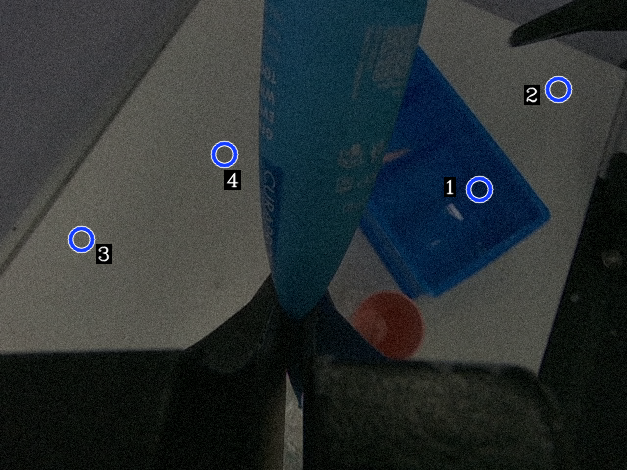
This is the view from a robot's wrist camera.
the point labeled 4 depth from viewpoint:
56.9 centimeters.
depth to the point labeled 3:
52.5 centimeters.
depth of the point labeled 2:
63.5 centimeters.
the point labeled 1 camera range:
56.9 centimeters.
